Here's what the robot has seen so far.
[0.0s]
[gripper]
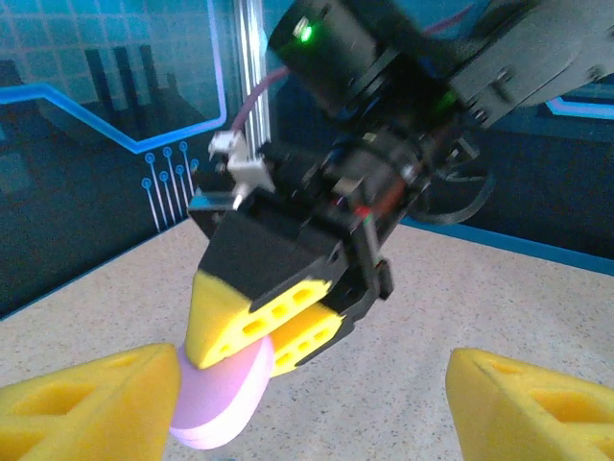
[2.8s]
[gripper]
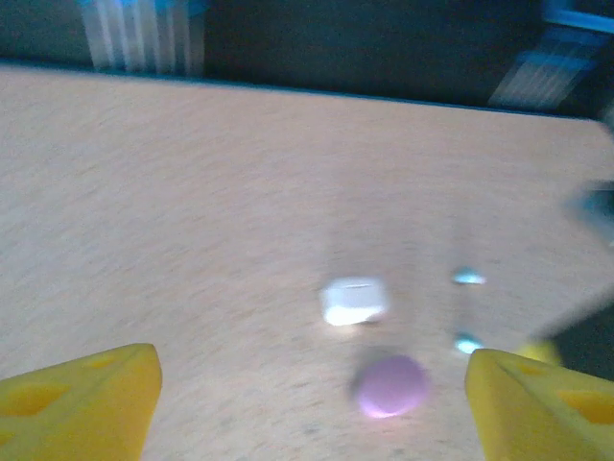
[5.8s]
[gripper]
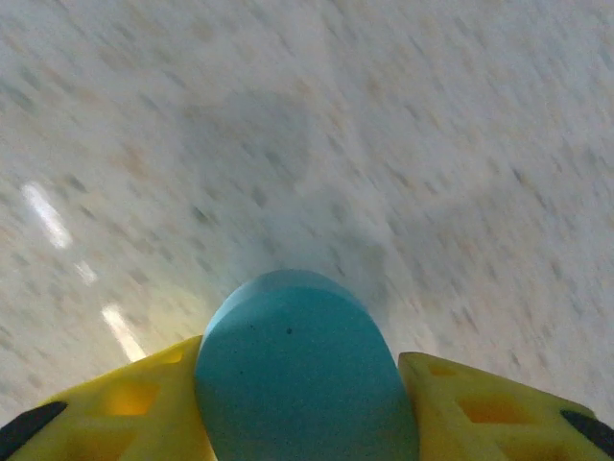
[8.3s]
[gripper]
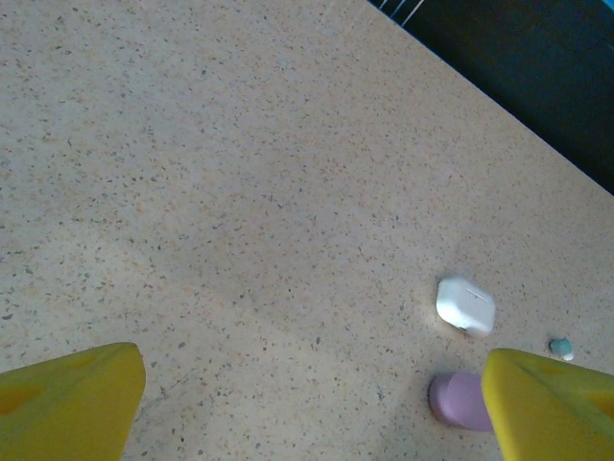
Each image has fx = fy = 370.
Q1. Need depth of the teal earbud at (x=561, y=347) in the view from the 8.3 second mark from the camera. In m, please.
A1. 0.372

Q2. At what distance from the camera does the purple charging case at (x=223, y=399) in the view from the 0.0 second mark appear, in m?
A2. 0.145

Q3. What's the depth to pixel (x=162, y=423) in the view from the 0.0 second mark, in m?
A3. 0.085

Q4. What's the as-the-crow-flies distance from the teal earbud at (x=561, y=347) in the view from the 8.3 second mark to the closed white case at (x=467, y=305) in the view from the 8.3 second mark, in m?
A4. 0.139

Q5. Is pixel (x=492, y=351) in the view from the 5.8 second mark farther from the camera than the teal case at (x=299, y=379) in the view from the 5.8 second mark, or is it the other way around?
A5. pixel (x=492, y=351) in the view from the 5.8 second mark

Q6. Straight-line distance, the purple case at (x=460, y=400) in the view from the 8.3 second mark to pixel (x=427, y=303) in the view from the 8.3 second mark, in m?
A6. 0.082

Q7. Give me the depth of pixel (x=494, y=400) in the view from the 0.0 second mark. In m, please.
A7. 0.069

